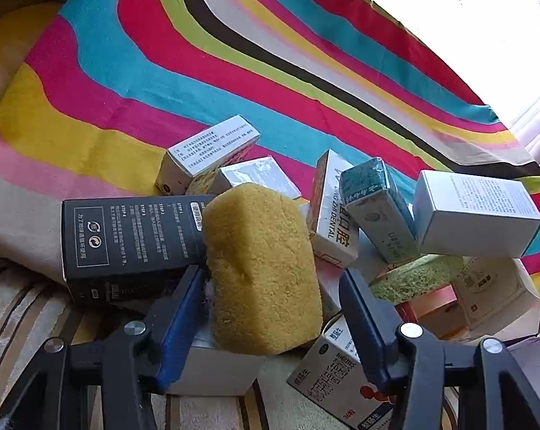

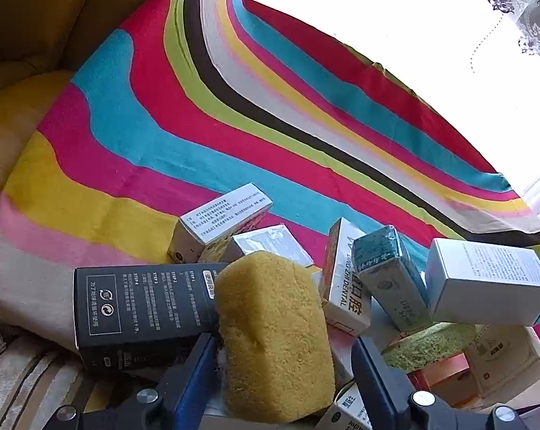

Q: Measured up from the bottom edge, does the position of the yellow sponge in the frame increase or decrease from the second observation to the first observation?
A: increase
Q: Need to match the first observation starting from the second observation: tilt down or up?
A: down
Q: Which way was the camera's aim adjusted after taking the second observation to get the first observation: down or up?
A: down
